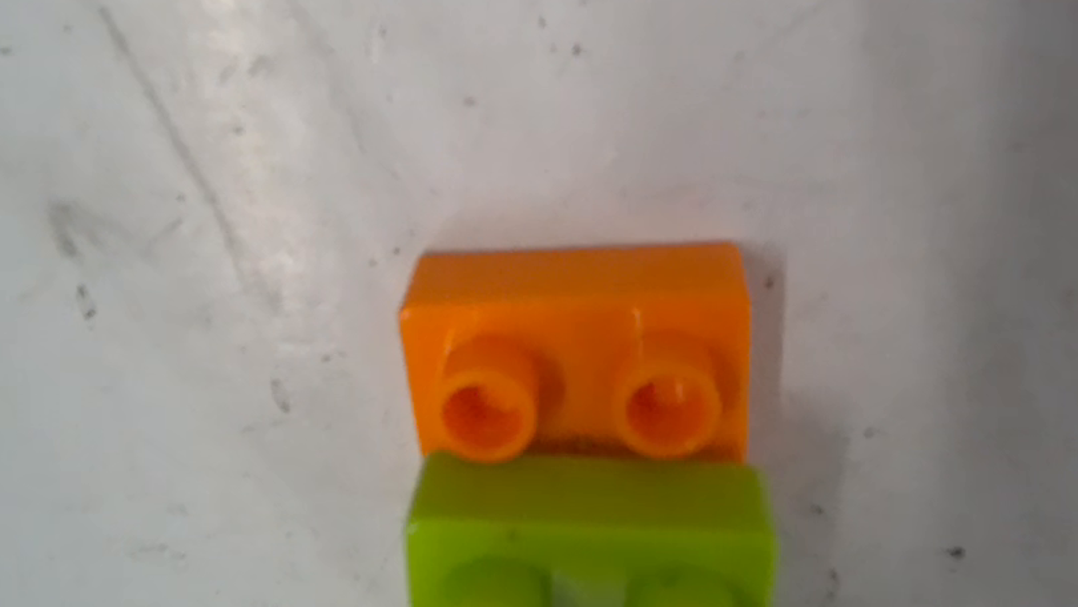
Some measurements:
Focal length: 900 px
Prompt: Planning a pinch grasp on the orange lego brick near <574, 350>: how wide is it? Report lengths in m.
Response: 0.018 metres or so.

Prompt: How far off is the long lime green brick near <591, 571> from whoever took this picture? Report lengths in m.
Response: Estimated at 0.079 metres.

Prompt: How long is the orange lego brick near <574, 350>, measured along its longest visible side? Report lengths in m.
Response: It comes to about 0.031 metres.

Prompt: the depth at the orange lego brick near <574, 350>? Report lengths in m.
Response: Close to 0.081 metres.

